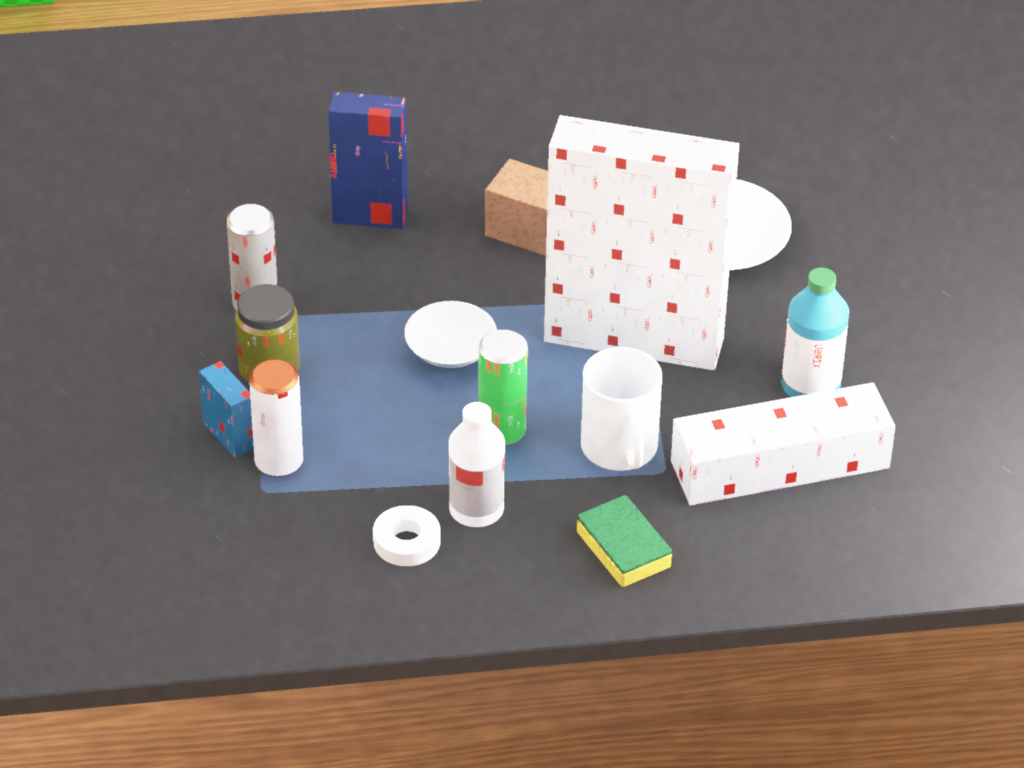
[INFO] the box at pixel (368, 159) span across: 0.09 m
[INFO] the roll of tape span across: 0.07 m
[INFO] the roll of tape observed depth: 3.34 m
